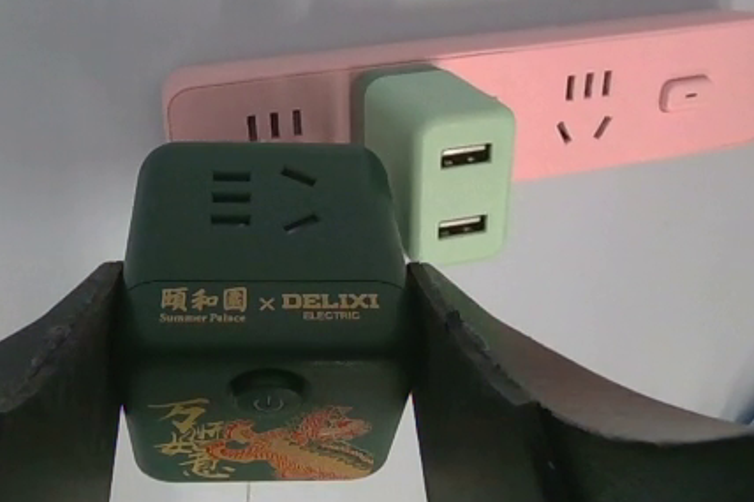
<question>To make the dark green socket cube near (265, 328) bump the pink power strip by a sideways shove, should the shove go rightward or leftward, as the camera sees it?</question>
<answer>rightward</answer>
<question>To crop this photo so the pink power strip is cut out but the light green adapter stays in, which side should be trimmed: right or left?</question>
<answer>right</answer>
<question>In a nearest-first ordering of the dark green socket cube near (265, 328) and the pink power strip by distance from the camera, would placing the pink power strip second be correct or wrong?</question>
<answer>correct</answer>
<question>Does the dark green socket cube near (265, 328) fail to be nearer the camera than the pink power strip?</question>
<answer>no</answer>
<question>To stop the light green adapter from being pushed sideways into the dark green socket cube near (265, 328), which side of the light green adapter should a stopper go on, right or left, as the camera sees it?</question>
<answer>left</answer>
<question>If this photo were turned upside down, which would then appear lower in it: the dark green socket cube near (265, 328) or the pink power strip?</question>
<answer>the pink power strip</answer>
